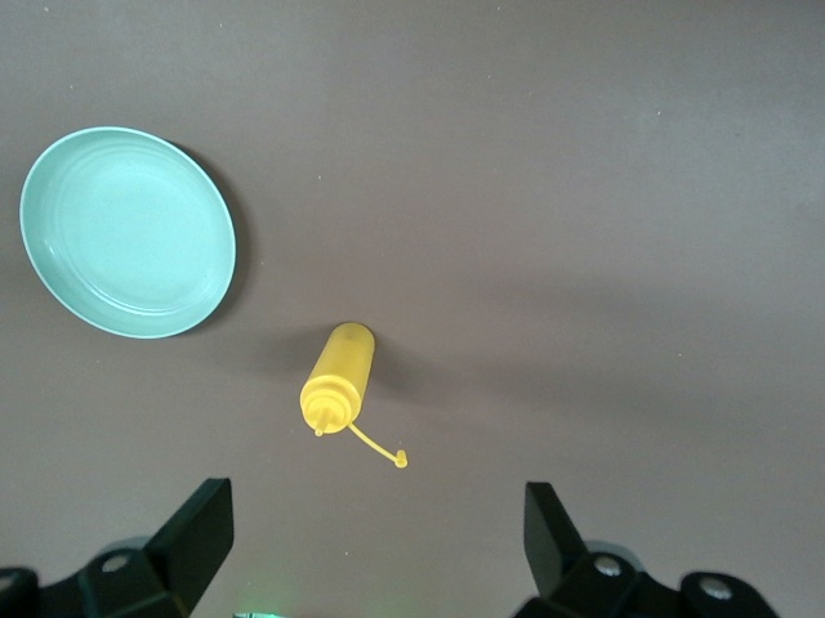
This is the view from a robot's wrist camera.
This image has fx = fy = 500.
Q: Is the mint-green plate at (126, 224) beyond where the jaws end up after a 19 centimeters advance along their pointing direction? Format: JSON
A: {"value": true}
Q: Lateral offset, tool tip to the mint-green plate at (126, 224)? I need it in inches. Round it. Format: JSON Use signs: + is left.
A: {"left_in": 10}
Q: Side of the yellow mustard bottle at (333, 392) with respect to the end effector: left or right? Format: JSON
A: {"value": "left"}
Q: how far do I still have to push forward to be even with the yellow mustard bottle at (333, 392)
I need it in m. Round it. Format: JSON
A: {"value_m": 0.21}
